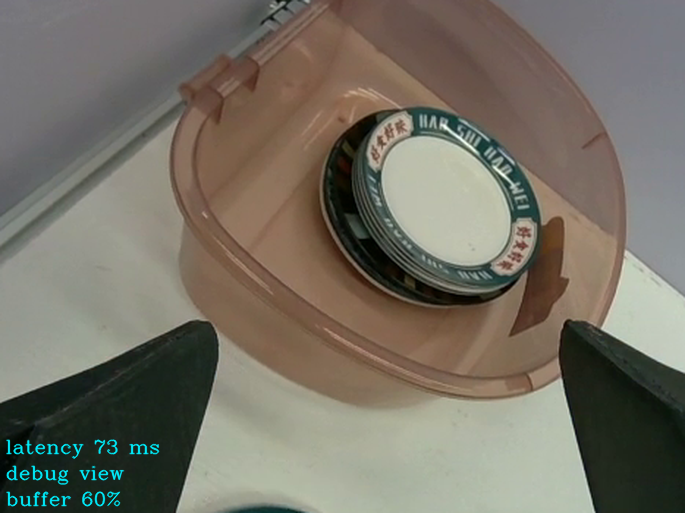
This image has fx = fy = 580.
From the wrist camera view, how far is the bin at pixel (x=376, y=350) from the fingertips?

183 mm

